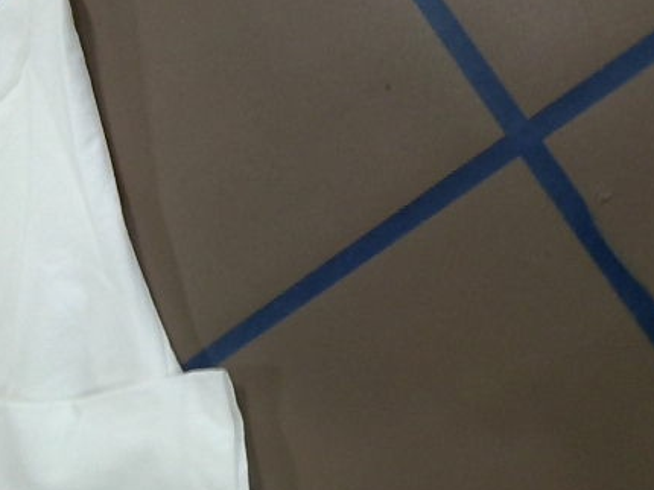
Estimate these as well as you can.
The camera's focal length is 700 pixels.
**Question:** Identify the one closer to the camera: point (318,149) or point (557,180).
**Answer:** point (557,180)

**Question:** What distance separates point (557,180) from point (422,17) (millimeters)? Leave out the unit.
**Answer:** 89

**Question:** Q: distance between point (450,324) and point (318,149) (millimeters)? Leave out the unit.
**Answer:** 95

**Question:** Give me the depth of point (469,373). [millimeters] Leave out the unit.
**Answer:** 275

**Question:** What's the depth of point (422,17) in this frame (millimeters)? Leave out the unit.
**Answer:** 291

